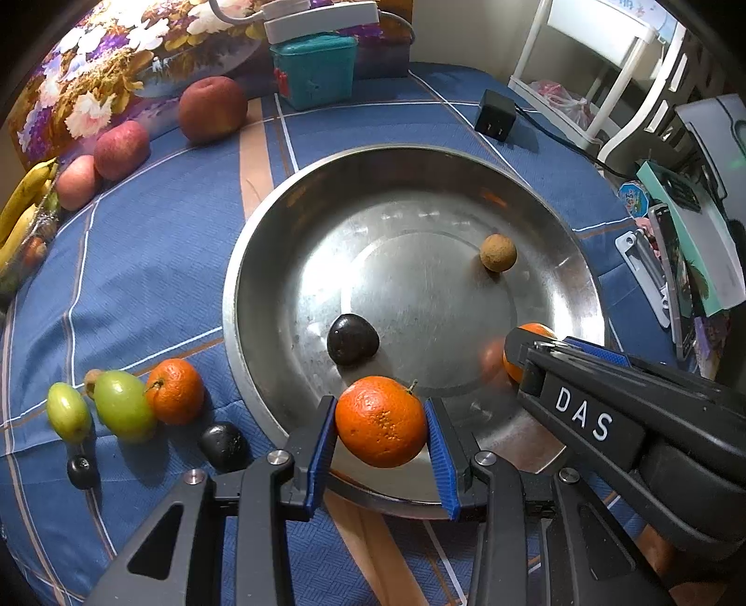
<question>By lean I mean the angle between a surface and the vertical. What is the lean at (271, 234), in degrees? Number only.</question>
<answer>34</answer>
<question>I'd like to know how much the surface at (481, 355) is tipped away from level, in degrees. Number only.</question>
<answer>2</answer>
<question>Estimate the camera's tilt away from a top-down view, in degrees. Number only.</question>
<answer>24</answer>
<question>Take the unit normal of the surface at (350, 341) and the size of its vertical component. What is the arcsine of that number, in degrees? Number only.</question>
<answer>73</answer>
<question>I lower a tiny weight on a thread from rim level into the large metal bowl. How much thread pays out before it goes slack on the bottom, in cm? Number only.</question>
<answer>2.9</answer>
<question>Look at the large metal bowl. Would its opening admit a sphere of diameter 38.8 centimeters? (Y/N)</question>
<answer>N</answer>
